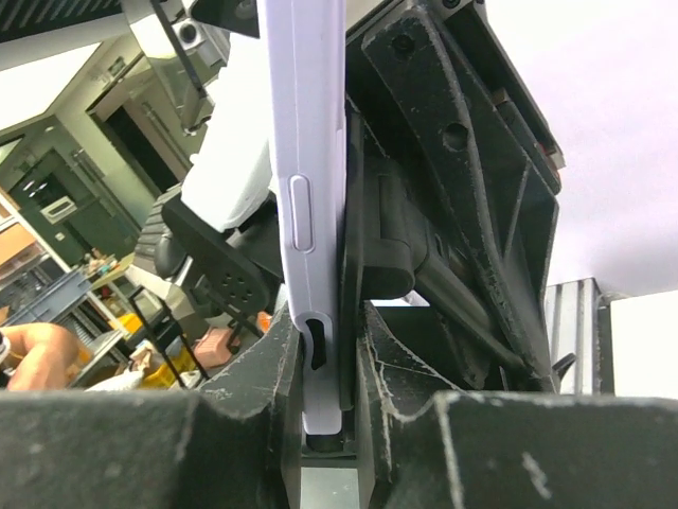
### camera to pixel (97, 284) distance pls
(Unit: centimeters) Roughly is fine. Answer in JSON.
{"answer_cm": 421}

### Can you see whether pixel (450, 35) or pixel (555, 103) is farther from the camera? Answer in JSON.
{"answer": "pixel (555, 103)"}

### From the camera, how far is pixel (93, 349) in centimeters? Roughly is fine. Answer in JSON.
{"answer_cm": 315}

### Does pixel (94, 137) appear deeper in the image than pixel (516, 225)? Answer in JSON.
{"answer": true}

